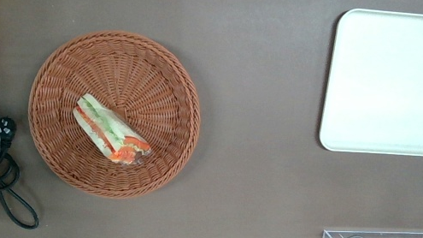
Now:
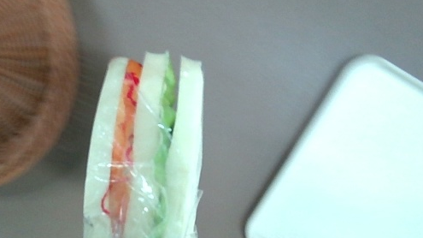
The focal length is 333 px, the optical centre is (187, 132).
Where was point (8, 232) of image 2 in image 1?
[182, 205]
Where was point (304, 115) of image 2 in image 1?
[325, 60]
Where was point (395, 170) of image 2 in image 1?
[392, 68]
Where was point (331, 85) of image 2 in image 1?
[334, 36]
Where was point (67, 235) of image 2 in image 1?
[217, 192]
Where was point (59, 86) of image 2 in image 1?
[192, 104]
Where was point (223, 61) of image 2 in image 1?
[267, 51]
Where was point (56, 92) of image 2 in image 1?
[192, 108]
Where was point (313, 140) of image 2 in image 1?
[337, 72]
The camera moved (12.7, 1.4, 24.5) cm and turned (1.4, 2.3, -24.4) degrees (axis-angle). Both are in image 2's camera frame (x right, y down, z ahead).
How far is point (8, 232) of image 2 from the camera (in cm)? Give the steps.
In image 1: (182, 205)
Lens distortion: small
Without the rotation = (182, 205) rotated by (-1.4, -2.3, 24.4) degrees = (137, 202)
Parallax in x = 137 - 8 = 129 px
Pixels from centre = 137 - 187 = -50 px
Depth = (focal length · move right - pixels from centre · move ahead) / parallax = (333 · 12.7 - (-50) · 24.5) / 129 = (4229.1 - (-1225)) / 129 = 5454.1 / 129 = 42.3 cm
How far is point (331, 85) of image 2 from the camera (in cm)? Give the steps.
In image 1: (334, 36)
Lens distortion: small
Without the rotation = (334, 36) rotated by (-1.4, -2.3, 24.4) degrees = (342, 111)
Parallax in y = 111 - 85 = 26 px
Pixels from centre = 111 - 132 = -21 px
Depth = (focal length · move down - pixels from centre · move ahead) / parallax = (333 · 1.4 - (-21) · 24.5) / 26 = (466.2 - (-514.5)) / 26 = 980.7 / 26 = 37.7 cm
